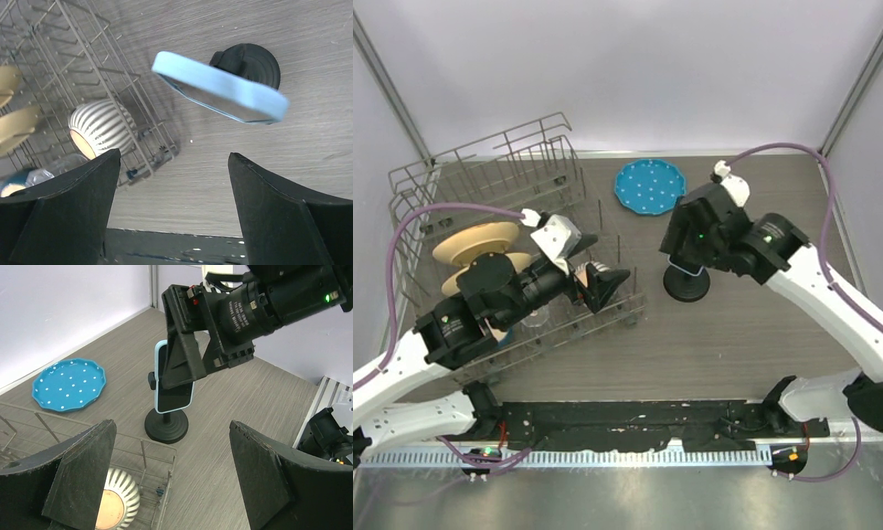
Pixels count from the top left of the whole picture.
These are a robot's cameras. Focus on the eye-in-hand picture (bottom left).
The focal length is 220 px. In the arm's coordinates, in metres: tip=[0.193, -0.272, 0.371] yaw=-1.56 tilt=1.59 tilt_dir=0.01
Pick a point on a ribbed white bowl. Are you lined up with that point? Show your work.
Ribbed white bowl: at (113, 508)
Spot straight below the gripper: (166, 528)
Error right in the picture ≈ -0.079 m
Error up in the picture ≈ 0.003 m
Picture right, in the arm's axes = (cos(yaw), sin(yaw)) = (cos(-1.56), sin(-1.56)) = (0.011, -1.000)
Picture up, in the arm's axes = (-sin(yaw), cos(yaw)) = (1.000, 0.011)
Move = error right × picture right + error up × picture up = -0.079 × (0.011, -1.000) + 0.003 × (1.000, 0.011) = (0.002, 0.079) m
Target = tip + move = (0.193, -0.272) + (0.002, 0.079) = (0.195, -0.193) m
Length of the move = √(0.002² + 0.079²) = 0.079 m
Lined up (within 0.02 m)? 0.079 ≥ 0.02, so no
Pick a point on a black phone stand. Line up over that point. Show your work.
Black phone stand: at (166, 425)
Spot straight below the gripper: (166, 528)
Error right in the picture ≈ -0.004 m
Error up in the picture ≈ 0.219 m
Picture right, in the arm's axes = (cos(yaw), sin(yaw)) = (cos(-1.56), sin(-1.56)) = (0.011, -1.000)
Picture up, in the arm's axes = (-sin(yaw), cos(yaw)) = (1.000, 0.011)
Move = error right × picture right + error up × picture up = -0.004 × (0.011, -1.000) + 0.219 × (1.000, 0.011) = (0.219, 0.006) m
Target = tip + move = (0.193, -0.272) + (0.219, 0.006) = (0.412, -0.266) m
Length of the move = √(0.219² + 0.006²) = 0.219 m
Lined up before the move (within 0.02 m)? 0.219 ≥ 0.02, so no
